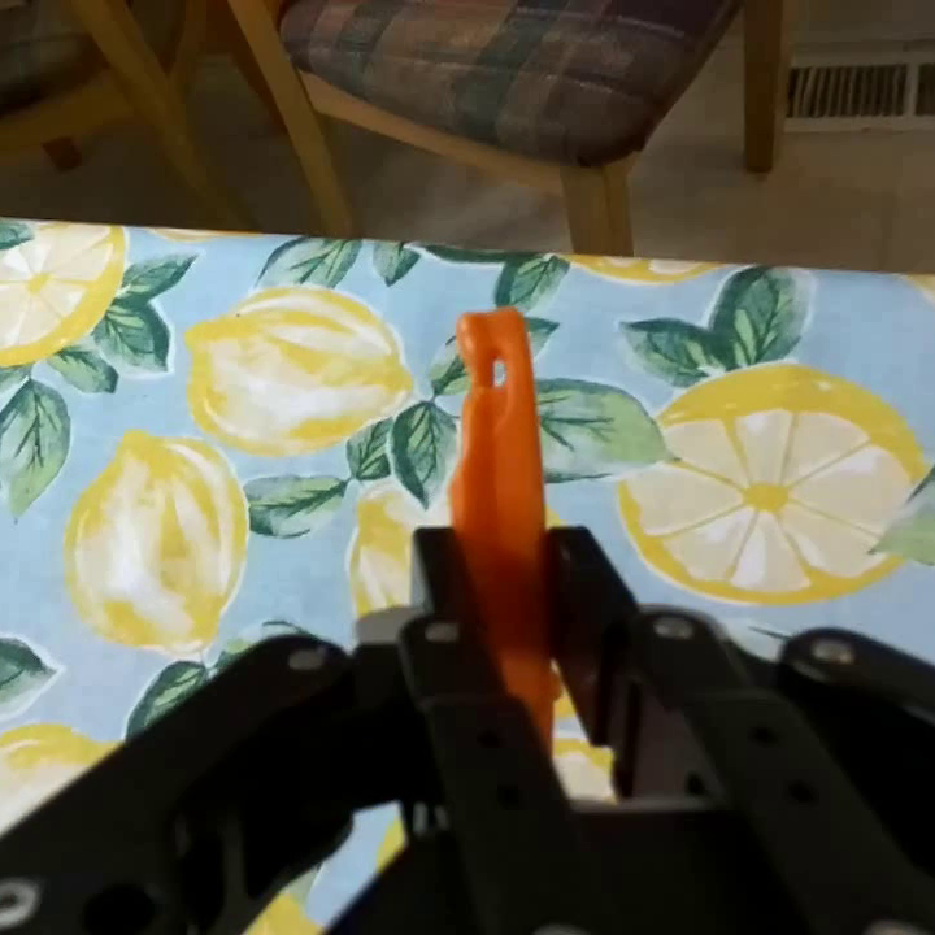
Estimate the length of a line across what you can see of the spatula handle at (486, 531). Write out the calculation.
Physical span ≈ 1.6 cm
Edge pixels: (454, 534), (546, 527)
Apparent span = √((546 - 454)² + (534 - 527)²) = 92 px
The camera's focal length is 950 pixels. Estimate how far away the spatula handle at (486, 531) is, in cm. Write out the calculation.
Distance = focal length × physical span / apparent span = 950 × 1.6 / 92 = 16.5 cm
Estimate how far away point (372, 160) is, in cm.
144.4
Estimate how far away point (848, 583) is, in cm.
24.9
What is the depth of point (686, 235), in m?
1.220
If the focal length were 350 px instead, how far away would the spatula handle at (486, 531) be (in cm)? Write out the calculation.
Distance = focal length × physical span / apparent span = 350 × 1.6 / 92 = 6.1 cm
